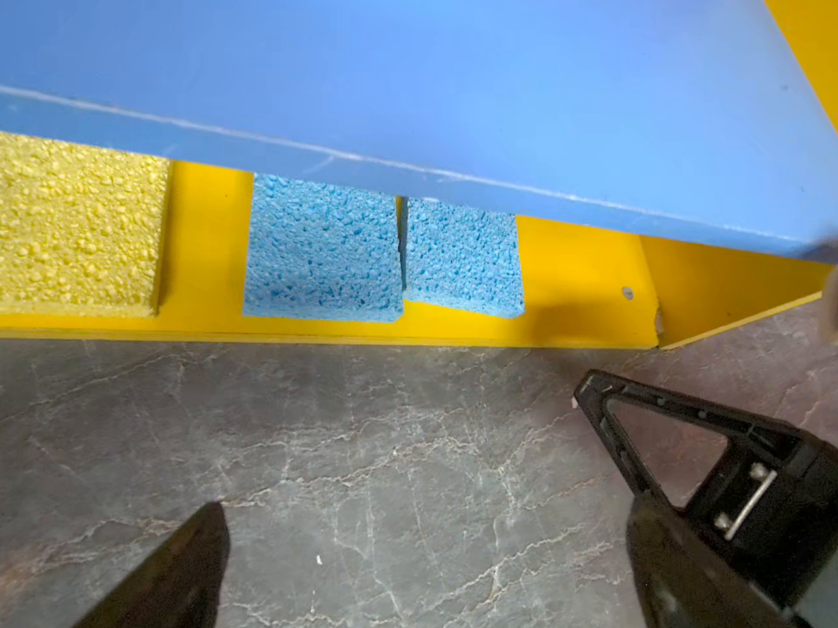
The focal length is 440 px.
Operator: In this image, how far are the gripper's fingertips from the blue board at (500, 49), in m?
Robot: 0.132 m
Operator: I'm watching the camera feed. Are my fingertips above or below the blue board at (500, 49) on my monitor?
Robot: Below
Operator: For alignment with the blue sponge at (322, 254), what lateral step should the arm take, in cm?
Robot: Left: 5.3 cm
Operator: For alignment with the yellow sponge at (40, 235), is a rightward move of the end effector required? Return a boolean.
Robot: False
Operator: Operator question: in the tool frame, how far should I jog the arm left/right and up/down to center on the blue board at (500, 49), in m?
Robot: Right: 0.024 m, up: 0.084 m
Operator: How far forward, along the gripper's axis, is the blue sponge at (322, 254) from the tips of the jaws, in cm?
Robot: 13.7 cm
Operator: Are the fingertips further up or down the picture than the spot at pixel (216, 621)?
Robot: Up
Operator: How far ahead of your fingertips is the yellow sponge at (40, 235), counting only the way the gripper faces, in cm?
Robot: 9.9 cm
